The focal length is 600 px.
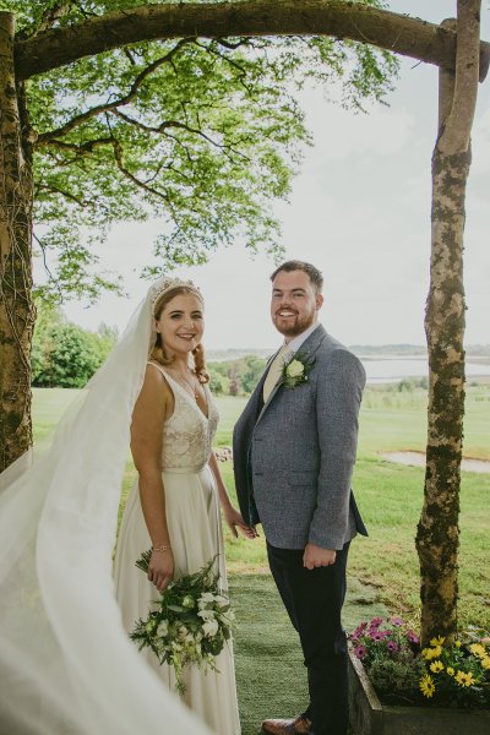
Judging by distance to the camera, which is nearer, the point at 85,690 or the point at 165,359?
the point at 85,690

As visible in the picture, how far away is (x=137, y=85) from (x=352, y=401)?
4.64 m

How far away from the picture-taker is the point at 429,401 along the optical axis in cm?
293

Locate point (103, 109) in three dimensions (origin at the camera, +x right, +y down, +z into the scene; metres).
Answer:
(-1.50, -2.74, 6.38)

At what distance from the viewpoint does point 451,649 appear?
2988 mm

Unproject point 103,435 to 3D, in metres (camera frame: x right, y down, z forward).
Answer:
(-0.54, 0.26, 2.27)

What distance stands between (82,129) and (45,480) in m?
5.92

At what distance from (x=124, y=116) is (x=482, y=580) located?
20.2 feet

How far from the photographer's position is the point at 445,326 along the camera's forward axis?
2.84 m

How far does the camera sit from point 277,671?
3.81 m

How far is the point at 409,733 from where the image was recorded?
264 centimetres

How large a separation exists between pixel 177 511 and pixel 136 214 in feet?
19.9

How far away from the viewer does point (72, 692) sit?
119 cm

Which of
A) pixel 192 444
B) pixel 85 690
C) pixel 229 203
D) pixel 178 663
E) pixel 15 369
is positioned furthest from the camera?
pixel 229 203

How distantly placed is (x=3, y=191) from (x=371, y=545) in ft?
18.8

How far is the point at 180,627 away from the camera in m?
2.47

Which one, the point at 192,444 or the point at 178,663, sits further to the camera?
the point at 192,444

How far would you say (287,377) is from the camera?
2770 mm

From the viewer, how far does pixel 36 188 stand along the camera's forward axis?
7469 mm

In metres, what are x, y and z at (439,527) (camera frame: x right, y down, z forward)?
(0.95, 0.78, 2.93)

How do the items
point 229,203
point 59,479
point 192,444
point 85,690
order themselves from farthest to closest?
1. point 229,203
2. point 192,444
3. point 59,479
4. point 85,690

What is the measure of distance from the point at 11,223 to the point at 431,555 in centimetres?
287

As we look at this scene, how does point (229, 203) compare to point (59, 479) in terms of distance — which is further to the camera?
point (229, 203)
